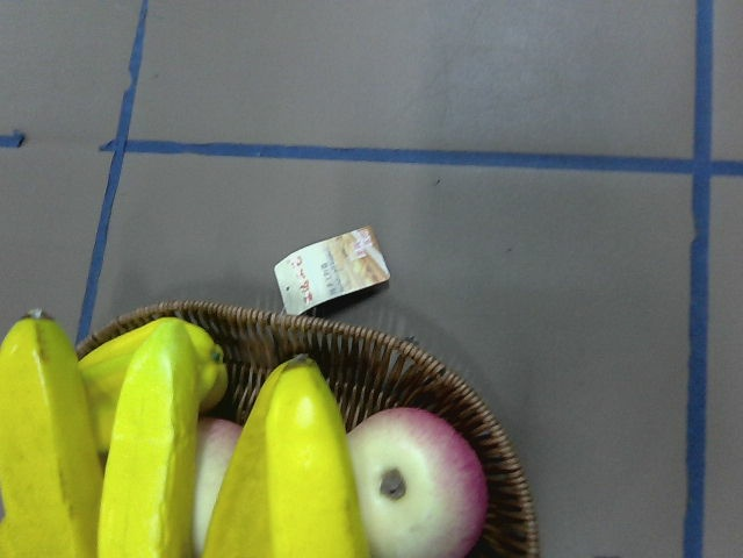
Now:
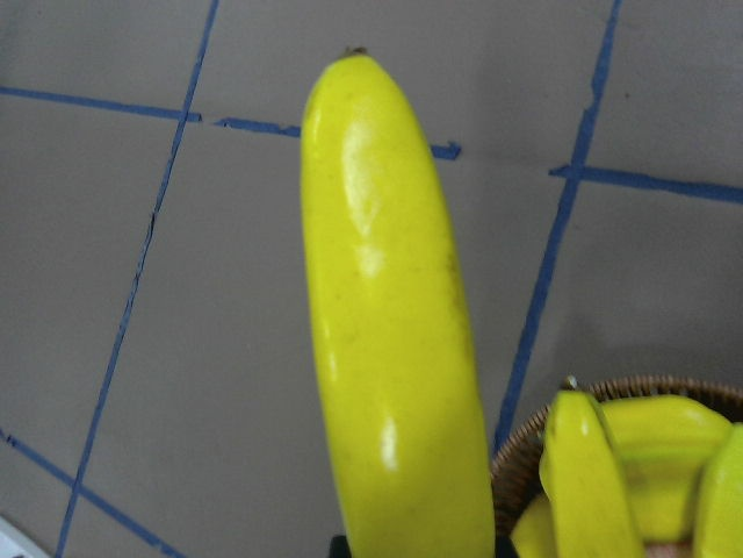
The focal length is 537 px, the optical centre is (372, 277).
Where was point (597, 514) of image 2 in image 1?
[25, 421]
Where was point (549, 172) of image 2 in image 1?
[100, 148]
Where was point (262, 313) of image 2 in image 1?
out of view
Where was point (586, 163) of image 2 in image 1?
[128, 136]
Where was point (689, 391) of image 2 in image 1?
[172, 311]
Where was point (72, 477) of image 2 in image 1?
out of view
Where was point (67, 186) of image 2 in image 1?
out of view
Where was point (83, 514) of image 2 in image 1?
out of view
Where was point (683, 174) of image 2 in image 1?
[199, 137]
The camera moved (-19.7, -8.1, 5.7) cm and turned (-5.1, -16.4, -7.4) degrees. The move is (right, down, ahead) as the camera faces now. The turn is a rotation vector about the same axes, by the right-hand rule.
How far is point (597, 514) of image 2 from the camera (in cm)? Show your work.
In image 1: (25, 421)
Lens distortion: small
Corrected for the turn = (25, 421) rotated by (5.1, 16.4, 7.4) degrees = (206, 326)
Disparity in x = 206 - 597 = -391 px
Pixels from centre = 206 - 372 = -166 px
Depth = (focal length * move right - pixels from centre * move ahead) / disparity = (537 * (-19.7) - (-166) * 5.7) / (-391) = (-10578.9 - (-946.2)) / (-391) = -9632.7 / (-391) = 24.6 cm
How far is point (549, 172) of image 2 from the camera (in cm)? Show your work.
In image 1: (100, 148)
Lens distortion: small
Corrected for the turn = (100, 148) rotated by (5.1, 16.4, 7.4) degrees = (288, 88)
Disparity in x = 288 - 549 = -261 px
Pixels from centre = 288 - 372 = -84 px
Depth = (focal length * move right - pixels from centre * move ahead) / disparity = (537 * (-19.7) - (-84) * 5.7) / (-261) = (-10578.9 - (-478.8)) / (-261) = -10100.1 / (-261) = 38.7 cm
